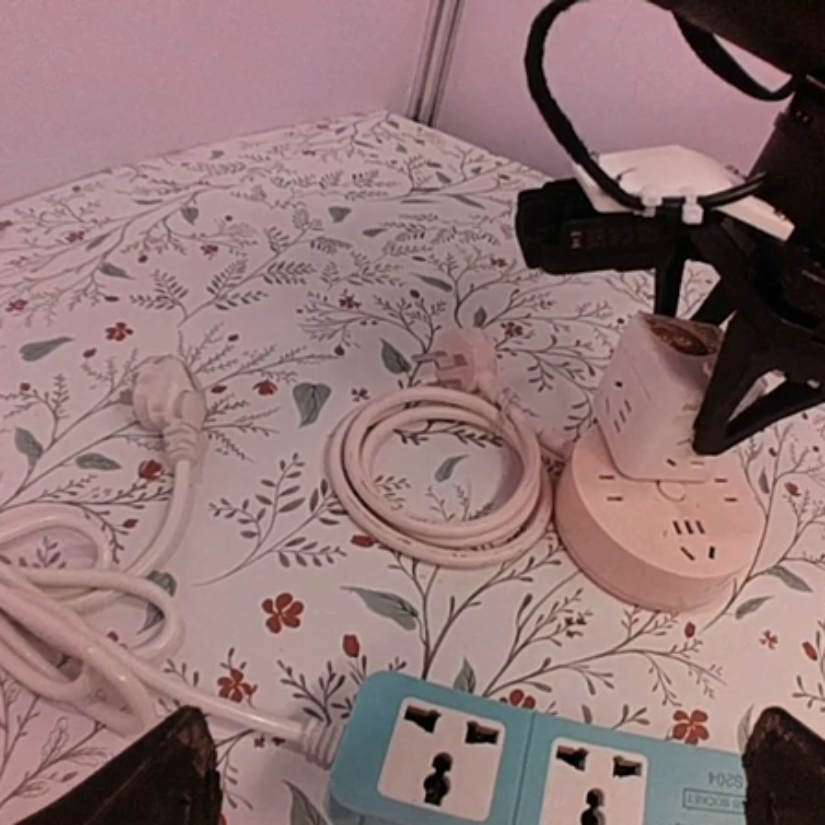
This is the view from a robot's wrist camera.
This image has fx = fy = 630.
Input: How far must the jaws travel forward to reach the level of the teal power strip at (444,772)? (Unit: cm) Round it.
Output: 5
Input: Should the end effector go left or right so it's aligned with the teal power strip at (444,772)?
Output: left
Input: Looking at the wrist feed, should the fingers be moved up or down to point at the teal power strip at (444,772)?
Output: down
